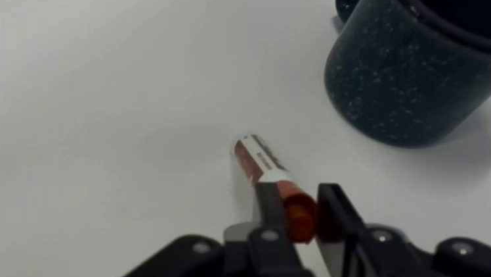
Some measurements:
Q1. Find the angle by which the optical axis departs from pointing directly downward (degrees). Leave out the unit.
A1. 37

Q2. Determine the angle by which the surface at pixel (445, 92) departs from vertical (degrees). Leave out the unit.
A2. 3

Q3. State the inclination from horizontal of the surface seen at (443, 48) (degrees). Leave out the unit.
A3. 83

